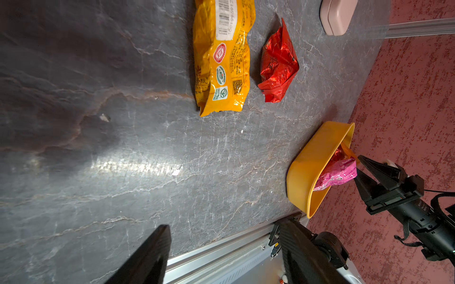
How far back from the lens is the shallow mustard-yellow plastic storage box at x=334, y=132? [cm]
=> 38.6 centimeters
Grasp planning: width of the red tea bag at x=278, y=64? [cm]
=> 4.6 centimeters
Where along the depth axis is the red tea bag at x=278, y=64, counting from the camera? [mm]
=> 180 millimeters
